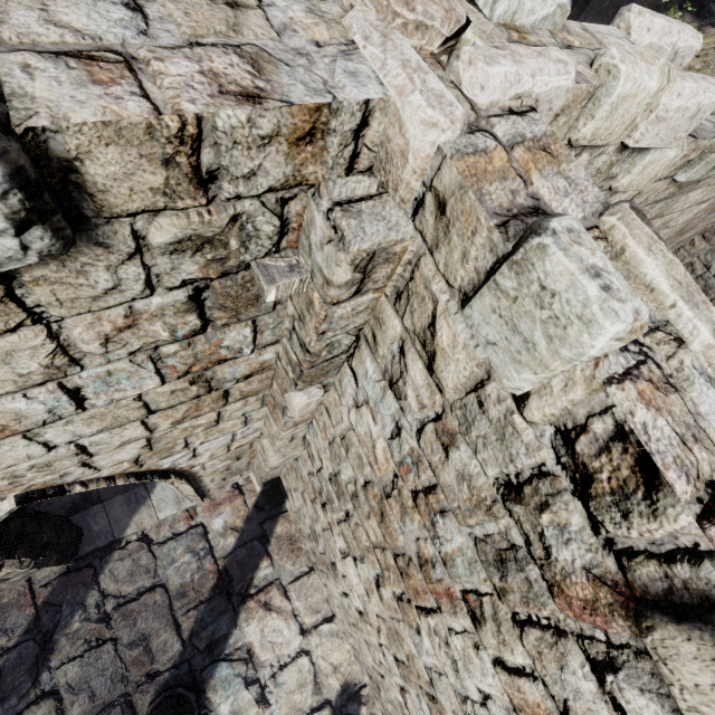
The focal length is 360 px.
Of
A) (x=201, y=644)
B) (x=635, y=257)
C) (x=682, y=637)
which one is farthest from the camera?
(x=201, y=644)

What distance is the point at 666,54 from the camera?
2.50 m

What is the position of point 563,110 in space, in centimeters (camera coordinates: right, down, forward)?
(107, -129, 186)

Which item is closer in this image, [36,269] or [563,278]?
[563,278]

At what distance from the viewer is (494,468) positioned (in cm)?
154

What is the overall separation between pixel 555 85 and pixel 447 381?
4.51 ft

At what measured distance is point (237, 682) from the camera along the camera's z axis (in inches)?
225

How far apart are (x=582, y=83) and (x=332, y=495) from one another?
12.5 ft

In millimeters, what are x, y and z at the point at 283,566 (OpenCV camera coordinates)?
(-1355, 3820, 6520)

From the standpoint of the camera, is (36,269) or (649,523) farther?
(36,269)

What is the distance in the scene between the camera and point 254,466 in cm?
615

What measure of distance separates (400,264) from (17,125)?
132 centimetres

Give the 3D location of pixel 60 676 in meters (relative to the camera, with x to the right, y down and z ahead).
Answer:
(-4.36, 4.68, 5.25)

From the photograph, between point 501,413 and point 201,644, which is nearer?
point 501,413

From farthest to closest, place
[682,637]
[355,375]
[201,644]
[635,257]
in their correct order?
[201,644]
[355,375]
[635,257]
[682,637]

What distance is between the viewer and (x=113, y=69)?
1.05m

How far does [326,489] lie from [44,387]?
2891 mm

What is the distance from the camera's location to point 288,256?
174cm

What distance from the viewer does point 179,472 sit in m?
4.20

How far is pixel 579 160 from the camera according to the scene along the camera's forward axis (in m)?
2.35

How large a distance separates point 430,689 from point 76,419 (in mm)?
3487

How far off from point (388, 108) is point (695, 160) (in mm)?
3659

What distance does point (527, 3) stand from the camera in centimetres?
179
